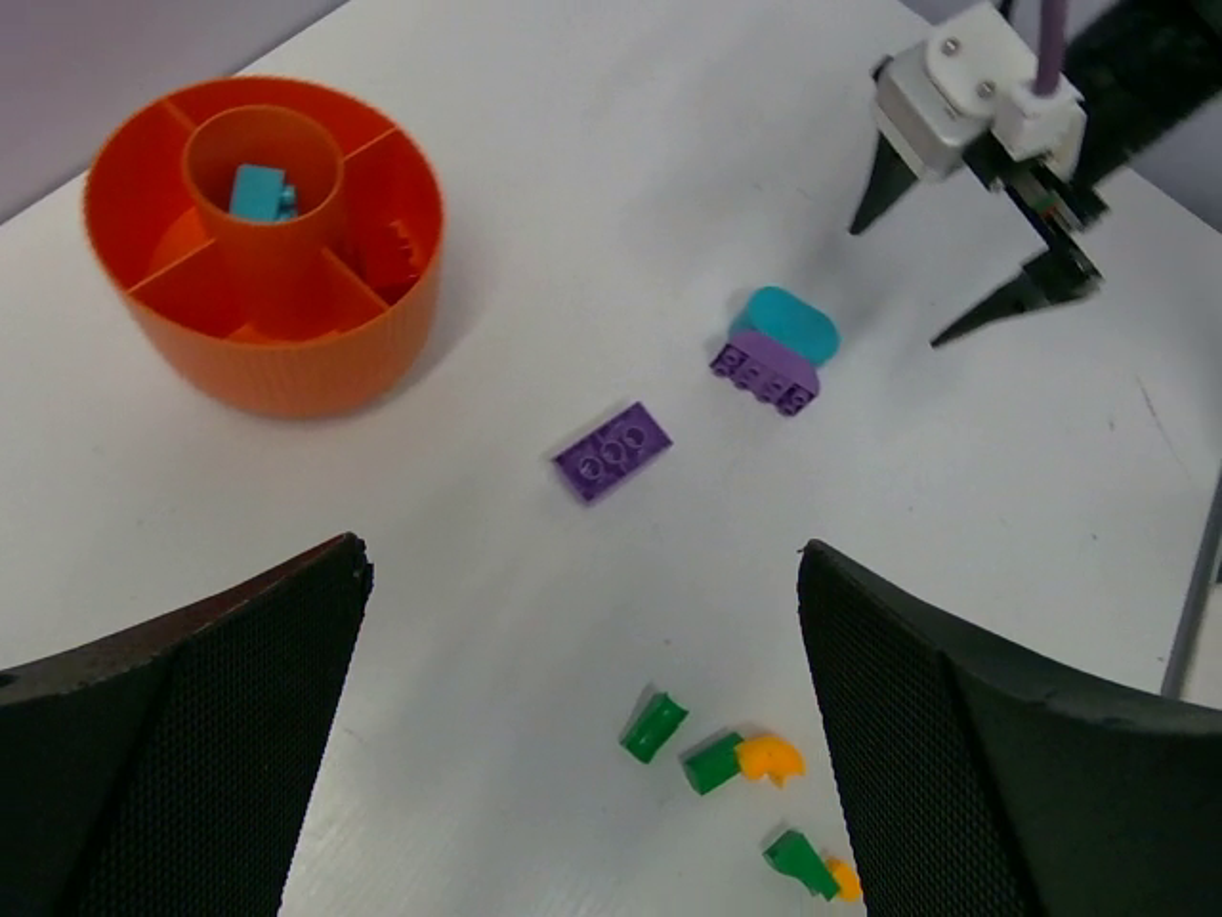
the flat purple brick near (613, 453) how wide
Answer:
3.2 cm
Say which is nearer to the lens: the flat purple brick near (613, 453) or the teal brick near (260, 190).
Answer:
The teal brick
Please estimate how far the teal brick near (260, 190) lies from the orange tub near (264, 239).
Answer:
4.3 cm
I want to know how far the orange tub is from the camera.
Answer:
30.6 cm
